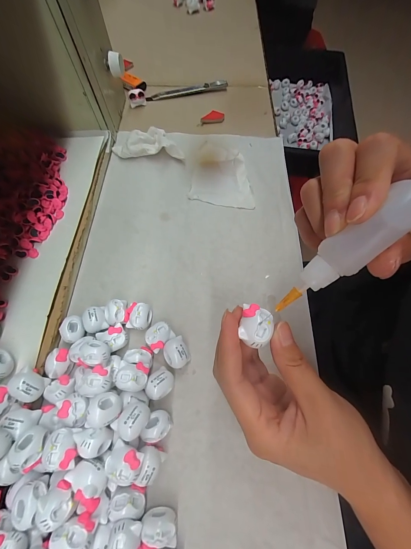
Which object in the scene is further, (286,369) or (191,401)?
(191,401)

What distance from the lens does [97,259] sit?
275mm

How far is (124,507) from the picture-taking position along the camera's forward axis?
171mm

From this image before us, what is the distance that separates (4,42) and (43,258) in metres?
0.228

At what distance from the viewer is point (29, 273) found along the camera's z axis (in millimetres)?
246

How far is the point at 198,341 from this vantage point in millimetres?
237

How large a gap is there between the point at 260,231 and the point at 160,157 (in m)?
0.174

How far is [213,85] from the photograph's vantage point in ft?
1.277

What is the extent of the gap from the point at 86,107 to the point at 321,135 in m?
0.631

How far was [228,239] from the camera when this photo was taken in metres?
0.280

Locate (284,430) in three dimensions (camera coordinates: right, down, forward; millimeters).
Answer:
(44, 86, 134)

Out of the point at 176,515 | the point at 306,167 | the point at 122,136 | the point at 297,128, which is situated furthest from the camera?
the point at 297,128

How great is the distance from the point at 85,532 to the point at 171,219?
273 mm

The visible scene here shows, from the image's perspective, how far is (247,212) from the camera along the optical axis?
0.965ft

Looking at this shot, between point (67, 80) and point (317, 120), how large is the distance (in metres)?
0.672

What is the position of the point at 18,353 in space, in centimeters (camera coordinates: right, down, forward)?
(-16.4, 6.9, 21.2)

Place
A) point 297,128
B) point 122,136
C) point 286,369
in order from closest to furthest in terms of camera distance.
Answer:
point 286,369
point 122,136
point 297,128

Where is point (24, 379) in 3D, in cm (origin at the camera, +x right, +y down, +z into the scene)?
(-14.2, 8.3, 19.0)

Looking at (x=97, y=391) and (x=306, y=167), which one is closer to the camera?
(x=97, y=391)

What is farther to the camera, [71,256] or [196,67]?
[196,67]

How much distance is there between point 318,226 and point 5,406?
263mm

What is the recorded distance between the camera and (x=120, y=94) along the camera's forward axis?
38.8 centimetres

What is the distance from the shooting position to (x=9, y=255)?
24.8cm
